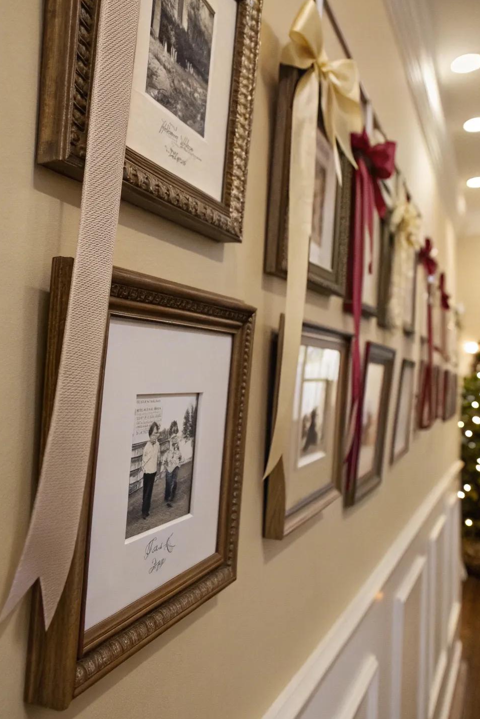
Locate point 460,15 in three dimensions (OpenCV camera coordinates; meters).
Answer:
(0.72, -1.13, 1.97)

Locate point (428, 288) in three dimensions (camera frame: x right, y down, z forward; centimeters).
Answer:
(78, -30, 249)

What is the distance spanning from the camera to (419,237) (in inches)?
83.6

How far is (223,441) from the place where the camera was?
685 millimetres

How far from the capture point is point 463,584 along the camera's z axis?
171 inches

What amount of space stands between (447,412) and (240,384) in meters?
2.95

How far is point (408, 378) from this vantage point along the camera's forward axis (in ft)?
6.82

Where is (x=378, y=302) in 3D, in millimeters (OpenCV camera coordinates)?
(362, -148, 1565)

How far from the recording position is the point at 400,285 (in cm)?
167

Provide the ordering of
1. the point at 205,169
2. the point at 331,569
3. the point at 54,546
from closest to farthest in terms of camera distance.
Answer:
the point at 54,546
the point at 205,169
the point at 331,569

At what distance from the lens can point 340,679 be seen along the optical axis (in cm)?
123

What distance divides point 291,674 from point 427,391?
5.70 ft

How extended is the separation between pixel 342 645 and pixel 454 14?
1931mm

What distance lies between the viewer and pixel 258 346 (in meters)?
0.82

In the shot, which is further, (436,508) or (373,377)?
(436,508)

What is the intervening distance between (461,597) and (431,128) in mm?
3016

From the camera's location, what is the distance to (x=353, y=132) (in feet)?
3.54

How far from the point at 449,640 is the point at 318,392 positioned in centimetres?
252

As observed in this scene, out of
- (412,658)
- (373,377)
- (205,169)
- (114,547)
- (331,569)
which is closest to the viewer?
(114,547)

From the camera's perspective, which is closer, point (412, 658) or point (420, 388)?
point (412, 658)

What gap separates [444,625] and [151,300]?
9.48 ft

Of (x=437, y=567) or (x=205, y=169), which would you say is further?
(x=437, y=567)

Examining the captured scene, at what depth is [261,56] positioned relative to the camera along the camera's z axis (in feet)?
2.61
